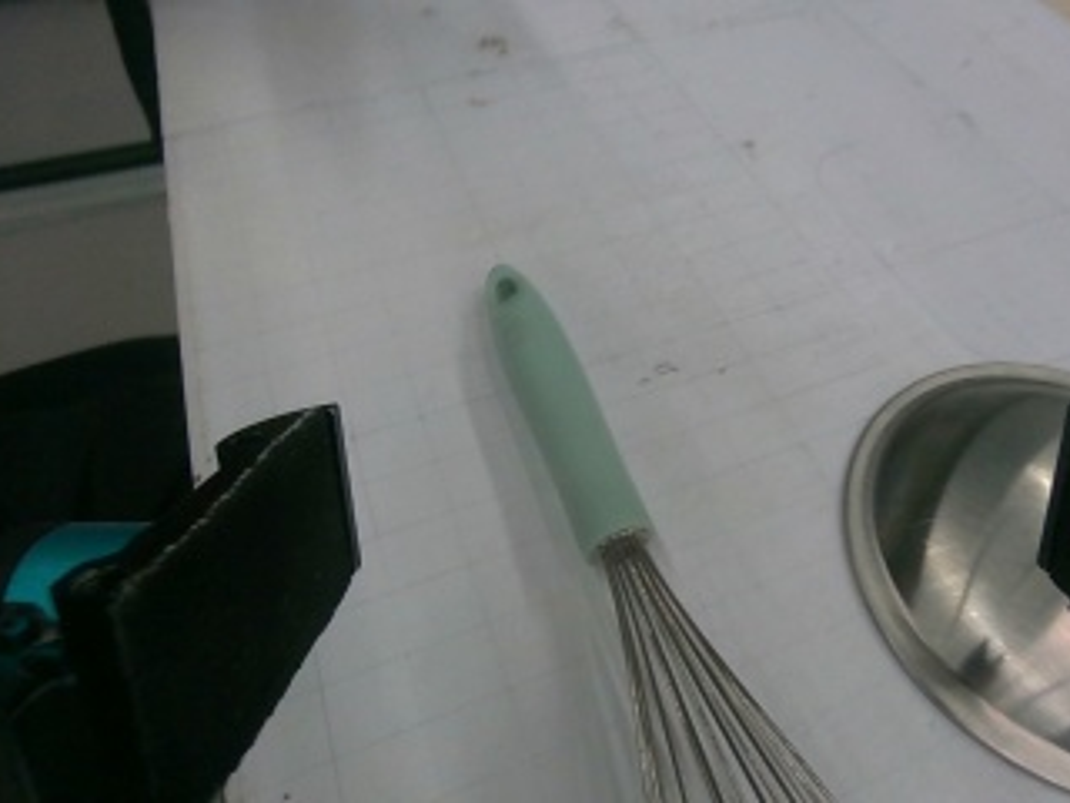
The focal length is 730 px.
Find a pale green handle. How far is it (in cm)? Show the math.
Pixel: (553, 389)
Endpoints: (526, 418), (590, 389)
Size in the image = sqrt((590 - 526)^2 + (418 - 389)^2) = 70 px
Actual size: about 2.2 cm
Depth = focal length * actual size / size in the image = 730 * 2.2 / 70 = 22.9 cm
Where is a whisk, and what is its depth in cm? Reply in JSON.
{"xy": [720, 754], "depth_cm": 19.1}
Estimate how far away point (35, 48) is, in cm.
149.7
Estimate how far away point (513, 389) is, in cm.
24.3
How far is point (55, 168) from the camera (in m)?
1.265
